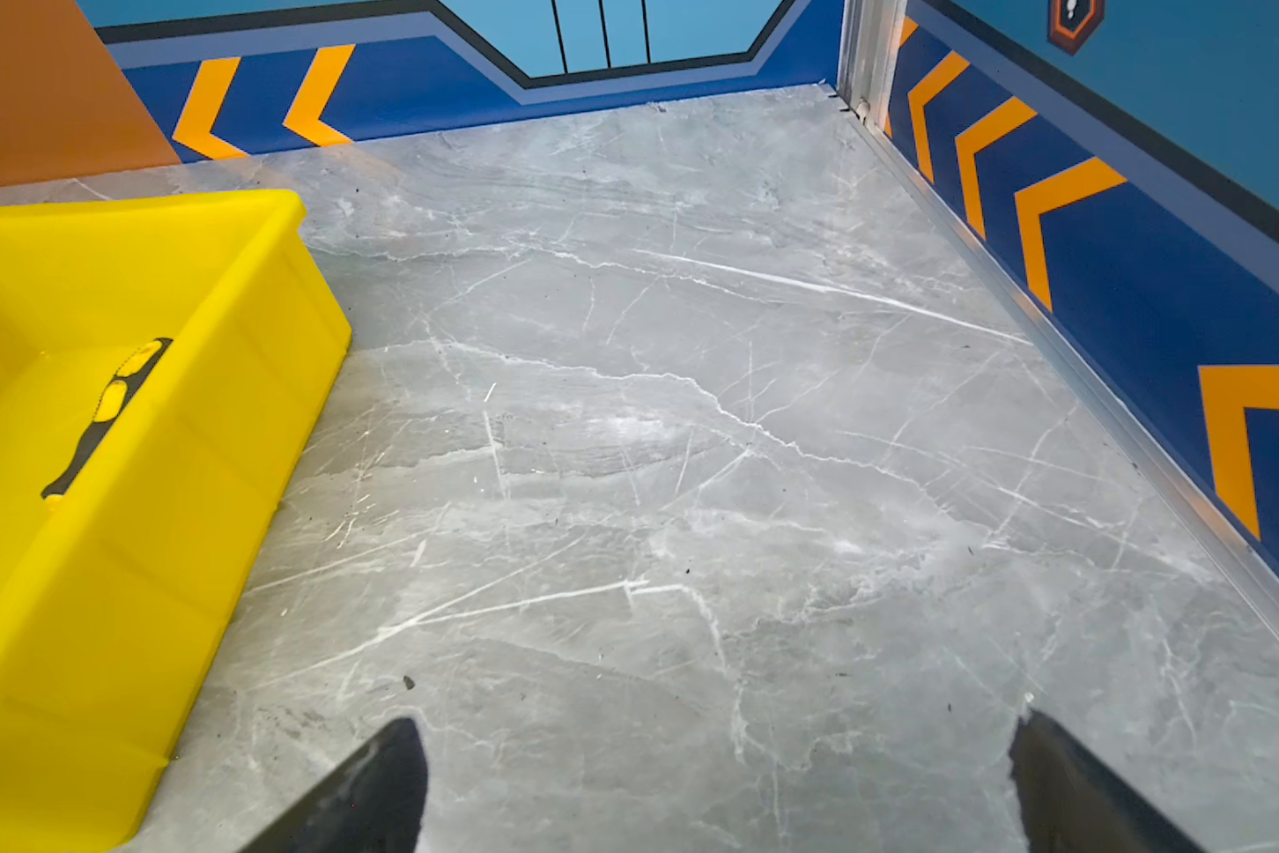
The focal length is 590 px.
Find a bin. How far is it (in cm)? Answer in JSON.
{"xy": [122, 628], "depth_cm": 17.6}
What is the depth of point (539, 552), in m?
0.239
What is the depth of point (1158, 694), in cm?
20.0
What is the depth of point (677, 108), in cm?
49.8
